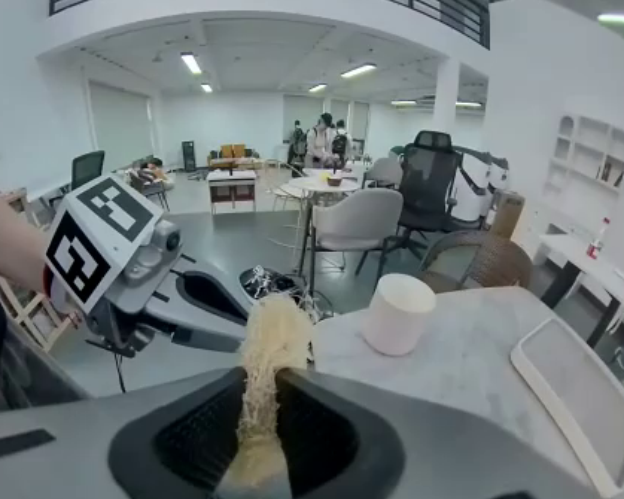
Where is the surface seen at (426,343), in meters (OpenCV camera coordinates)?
(0.188, 0.146, 0.339)

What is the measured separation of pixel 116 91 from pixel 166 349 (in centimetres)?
507.8

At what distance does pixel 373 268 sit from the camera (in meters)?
1.815

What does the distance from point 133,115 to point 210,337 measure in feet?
19.792

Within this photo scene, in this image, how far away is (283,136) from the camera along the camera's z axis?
17.603ft

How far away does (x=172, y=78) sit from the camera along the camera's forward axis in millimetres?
3674

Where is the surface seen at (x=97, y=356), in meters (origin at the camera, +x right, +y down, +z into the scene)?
(-1.108, 0.581, 0.784)

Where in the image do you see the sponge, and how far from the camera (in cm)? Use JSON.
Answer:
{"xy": [270, 343], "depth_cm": 9.8}

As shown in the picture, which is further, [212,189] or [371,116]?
[371,116]

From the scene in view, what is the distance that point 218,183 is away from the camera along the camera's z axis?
7.957ft

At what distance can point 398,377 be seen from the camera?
28.2 cm

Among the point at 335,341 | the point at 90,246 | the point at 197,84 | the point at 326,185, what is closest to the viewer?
the point at 90,246

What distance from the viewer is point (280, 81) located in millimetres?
4603

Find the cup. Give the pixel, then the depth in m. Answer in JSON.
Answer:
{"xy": [399, 312], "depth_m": 0.268}

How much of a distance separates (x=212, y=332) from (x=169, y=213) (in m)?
3.192

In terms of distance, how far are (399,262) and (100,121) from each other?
15.883 ft

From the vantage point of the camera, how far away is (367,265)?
1847 millimetres

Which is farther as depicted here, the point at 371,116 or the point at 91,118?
the point at 371,116

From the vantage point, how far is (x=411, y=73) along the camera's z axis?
3.614 m
